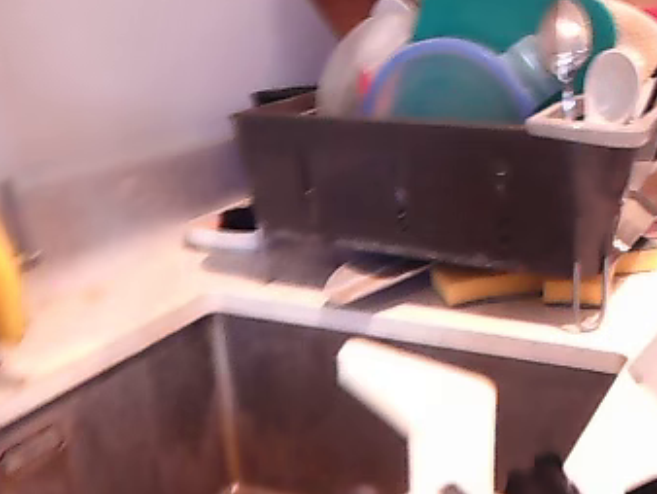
> Figure out whether the dish rack near 444,183 or the surface at 308,465 is nearer the camera.
That would be the dish rack near 444,183.
> What is the depth separation between the surface at 512,386 and the surface at 191,351, the farther of the two?
Looks like 12.8 cm.
> For this image, determine the depth of the surface at 26,487.
I'd say 67.2 cm.
> Quick one: the surface at 88,448 or the surface at 103,16, which is farther out from the camera?
That would be the surface at 103,16.
> How far from the camera would you say the surface at 222,10 is?
The depth is 101.9 cm.
> The surface at 222,10 and the dish rack near 444,183: distance?
I'd say 43.5 cm.
